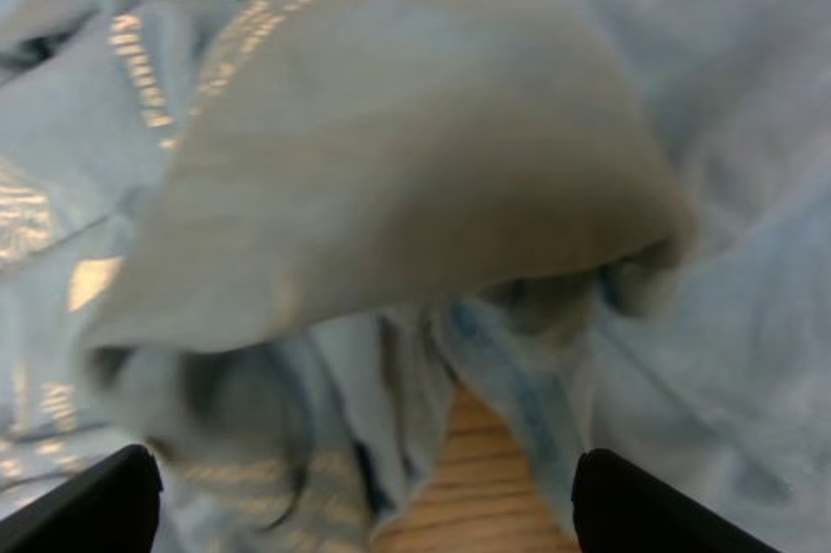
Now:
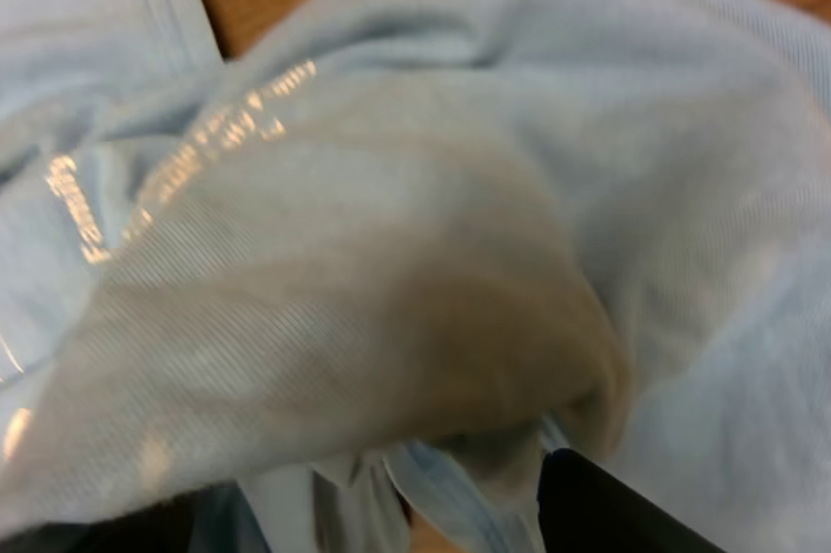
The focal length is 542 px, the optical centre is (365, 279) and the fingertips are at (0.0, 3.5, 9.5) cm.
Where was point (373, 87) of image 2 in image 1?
out of view
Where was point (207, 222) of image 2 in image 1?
[291, 74]
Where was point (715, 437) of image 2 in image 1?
[746, 314]
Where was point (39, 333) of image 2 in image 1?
[97, 194]
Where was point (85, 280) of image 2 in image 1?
[146, 145]
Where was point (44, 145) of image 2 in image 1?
[104, 2]
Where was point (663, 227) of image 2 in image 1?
[736, 102]
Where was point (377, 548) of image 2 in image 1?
[426, 399]
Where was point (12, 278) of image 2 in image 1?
[73, 141]
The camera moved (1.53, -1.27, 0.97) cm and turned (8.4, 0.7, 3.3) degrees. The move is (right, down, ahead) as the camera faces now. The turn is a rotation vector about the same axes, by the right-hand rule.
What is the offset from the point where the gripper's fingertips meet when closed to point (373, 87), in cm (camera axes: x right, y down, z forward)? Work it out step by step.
In image 1: out of view, so can't triangulate
Depth by eye ≈ 13.9 cm
Right of the camera = (x - centre x) * depth / focal length = (373 - 365) * 13.9 / 542 = 0.2 cm
Down from the camera = (y - centre y) * depth / focal length = (87 - 279) * 13.9 / 542 = -4.9 cm
From the fingertips = (right, down, depth) - fingertips = (0.2, -4.9, 13.9) - (0.0, 3.5, 9.5) = (0.2, -8.4, 4.4) cm
Would the fingertips close on that exact spot? no
